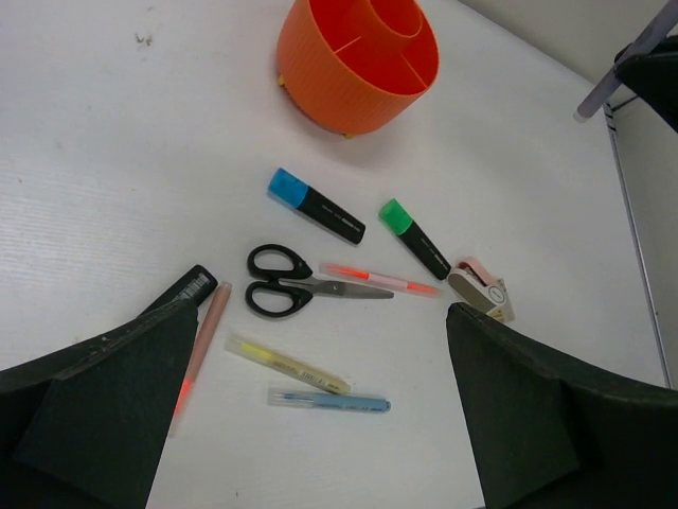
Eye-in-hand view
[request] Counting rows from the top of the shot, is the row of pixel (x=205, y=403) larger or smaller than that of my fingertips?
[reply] Larger
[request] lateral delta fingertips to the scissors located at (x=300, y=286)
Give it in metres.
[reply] 0.026 m left
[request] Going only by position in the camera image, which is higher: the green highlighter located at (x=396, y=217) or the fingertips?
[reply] The green highlighter located at (x=396, y=217)
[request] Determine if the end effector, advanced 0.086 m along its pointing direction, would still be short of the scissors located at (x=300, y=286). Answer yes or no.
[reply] Yes
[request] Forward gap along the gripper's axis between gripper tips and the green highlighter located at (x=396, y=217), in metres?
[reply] 0.232 m
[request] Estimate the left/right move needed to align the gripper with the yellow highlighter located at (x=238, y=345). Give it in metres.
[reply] 0.072 m left
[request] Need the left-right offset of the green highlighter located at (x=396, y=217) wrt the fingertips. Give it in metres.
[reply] 0.070 m right
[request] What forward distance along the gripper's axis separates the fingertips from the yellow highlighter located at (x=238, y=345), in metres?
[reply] 0.077 m
